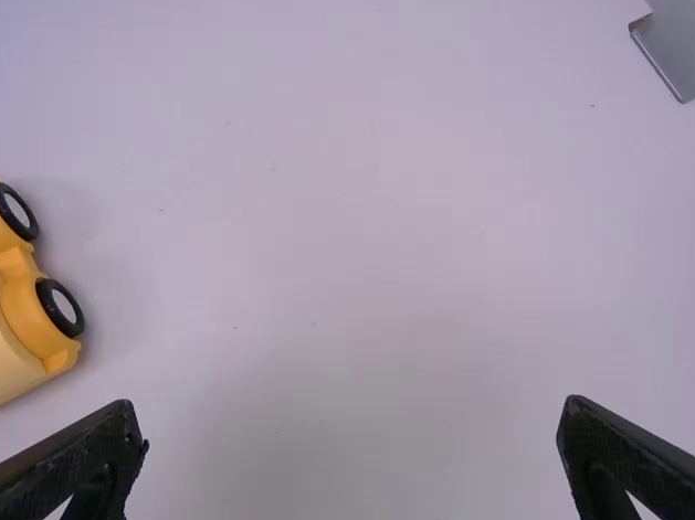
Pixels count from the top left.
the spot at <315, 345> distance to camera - 203 mm
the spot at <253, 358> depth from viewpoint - 197 mm
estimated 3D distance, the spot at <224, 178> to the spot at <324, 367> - 105 mm
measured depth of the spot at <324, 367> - 201 mm
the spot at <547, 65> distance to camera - 268 mm
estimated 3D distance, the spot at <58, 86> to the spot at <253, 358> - 168 mm
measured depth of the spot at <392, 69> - 249 mm
